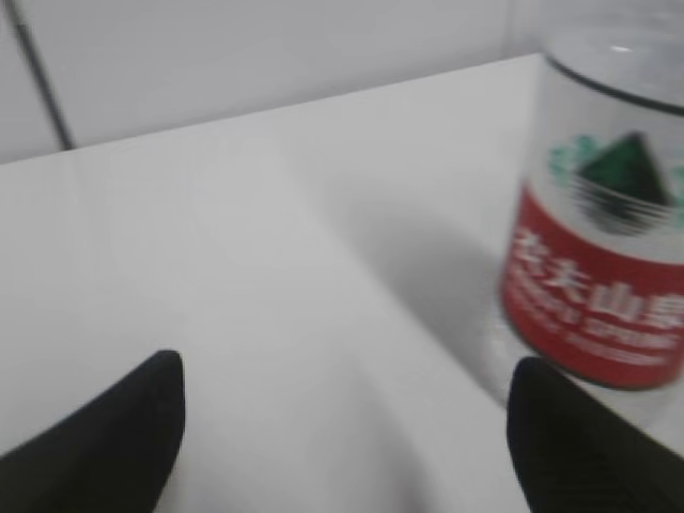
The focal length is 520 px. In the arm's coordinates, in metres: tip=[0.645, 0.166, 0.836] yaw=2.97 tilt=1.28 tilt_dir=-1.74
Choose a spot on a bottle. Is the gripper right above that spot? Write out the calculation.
Bottle: at (609, 246)
Going straight down, the gripper lands at: (352, 508)
Gap right in the image ≈ 0.063 m
Gap up in the image ≈ 0.026 m
Image right, in the arm's axes = (cos(yaw), sin(yaw)) = (cos(2.97), sin(2.97)) = (-0.985, 0.171)
Image up, in the arm's axes = (-sin(yaw), cos(yaw)) = (-0.171, -0.985)
Move = gap right × image right + gap up × image up = 0.063 × (-0.985, 0.171) + 0.026 × (-0.171, -0.985) = (-0.067, -0.015) m
Goal = tip + move = (0.645, 0.166) + (-0.067, -0.015) = (0.578, 0.151) m
Length of the move = √((-0.067)² + (-0.015)²) = 0.069 m
Lined up (within 0.02 m)? 0.069 ≥ 0.02, so no
